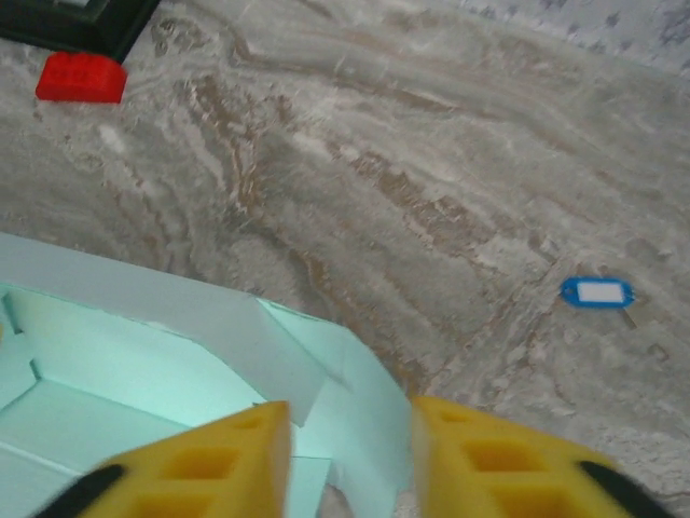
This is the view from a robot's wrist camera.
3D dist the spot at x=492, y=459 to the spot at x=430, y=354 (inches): 8.4
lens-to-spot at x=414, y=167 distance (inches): 13.3
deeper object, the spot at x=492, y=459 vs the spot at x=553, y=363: spot at x=553, y=363
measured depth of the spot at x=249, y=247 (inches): 11.9
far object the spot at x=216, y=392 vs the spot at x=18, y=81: spot at x=18, y=81
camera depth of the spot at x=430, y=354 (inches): 11.1
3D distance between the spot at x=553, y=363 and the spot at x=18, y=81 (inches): 18.5
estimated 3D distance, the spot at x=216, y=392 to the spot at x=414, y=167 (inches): 8.8
